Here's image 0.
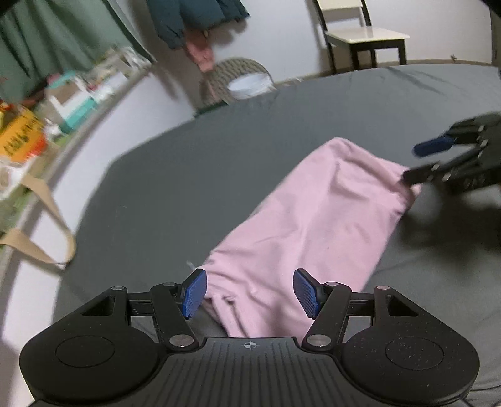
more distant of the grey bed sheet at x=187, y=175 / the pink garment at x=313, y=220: the grey bed sheet
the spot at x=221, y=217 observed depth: 0.332 m
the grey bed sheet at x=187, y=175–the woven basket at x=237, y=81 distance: 1.095 m
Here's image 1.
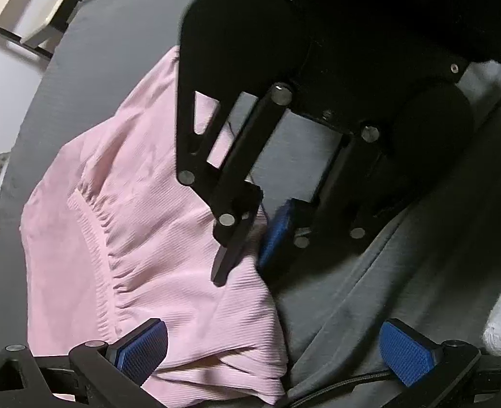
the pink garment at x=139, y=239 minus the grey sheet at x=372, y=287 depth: 0.091 m
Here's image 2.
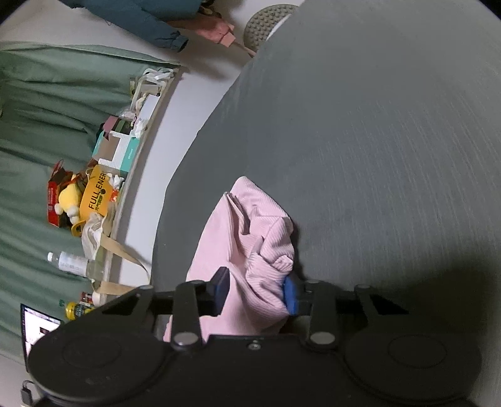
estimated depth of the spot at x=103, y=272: 0.619 m
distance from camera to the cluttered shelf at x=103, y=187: 0.933 m
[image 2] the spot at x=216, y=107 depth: 0.447 m
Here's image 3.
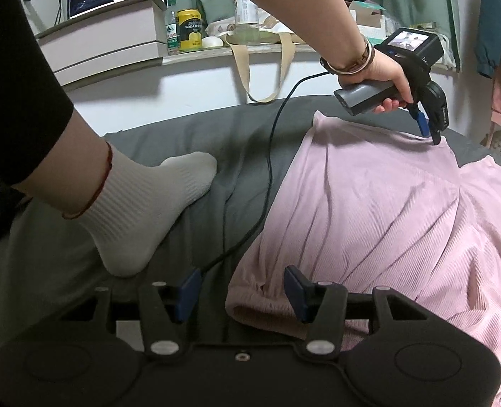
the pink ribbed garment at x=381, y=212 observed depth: 0.247 m
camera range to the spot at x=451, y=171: 0.309 m
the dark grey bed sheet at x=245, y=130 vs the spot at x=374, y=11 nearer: the dark grey bed sheet at x=245, y=130
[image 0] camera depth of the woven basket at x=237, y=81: 1.238 m
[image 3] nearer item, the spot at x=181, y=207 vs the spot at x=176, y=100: the spot at x=181, y=207
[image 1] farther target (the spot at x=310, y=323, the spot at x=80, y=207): the spot at x=80, y=207
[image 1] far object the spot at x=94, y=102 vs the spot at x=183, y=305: the spot at x=94, y=102
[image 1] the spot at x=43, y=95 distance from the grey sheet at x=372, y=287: 0.555 m
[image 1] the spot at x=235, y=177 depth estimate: 0.146 m
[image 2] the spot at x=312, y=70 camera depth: 0.185 m
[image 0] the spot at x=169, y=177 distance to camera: 0.440 m
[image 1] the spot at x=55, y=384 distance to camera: 0.083 m
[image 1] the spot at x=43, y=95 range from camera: 0.502 m
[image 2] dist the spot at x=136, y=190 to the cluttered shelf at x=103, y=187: 0.365 m
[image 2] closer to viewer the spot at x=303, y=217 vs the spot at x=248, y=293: the spot at x=248, y=293
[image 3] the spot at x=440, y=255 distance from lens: 0.190 m
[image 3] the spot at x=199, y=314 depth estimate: 0.187 m
